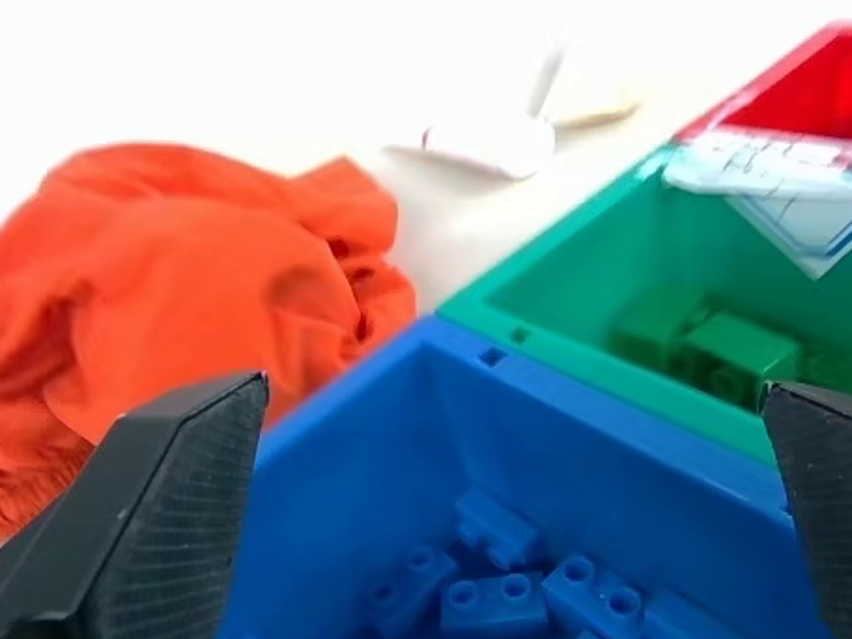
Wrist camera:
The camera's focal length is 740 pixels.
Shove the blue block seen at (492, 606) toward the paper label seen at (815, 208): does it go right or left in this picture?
right
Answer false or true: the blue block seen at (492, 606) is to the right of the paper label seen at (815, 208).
false
